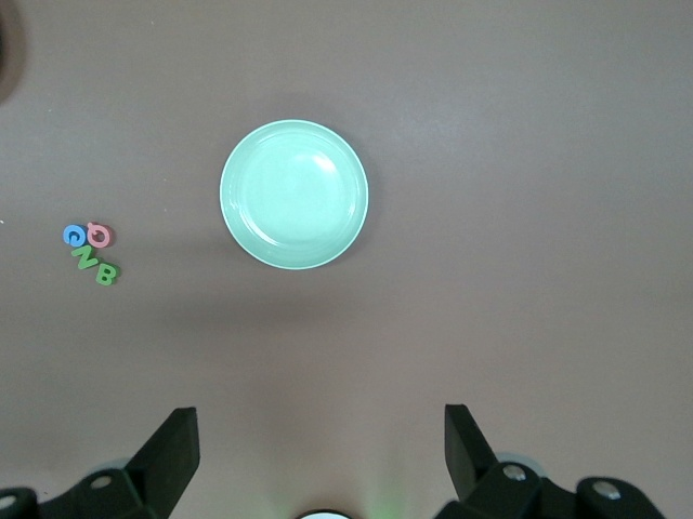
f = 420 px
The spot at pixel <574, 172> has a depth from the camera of 57 centimeters.
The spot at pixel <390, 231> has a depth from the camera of 59 centimeters.
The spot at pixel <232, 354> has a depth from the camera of 63 centimeters.
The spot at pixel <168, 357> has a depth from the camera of 63 centimeters.
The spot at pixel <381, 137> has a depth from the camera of 57 centimeters.
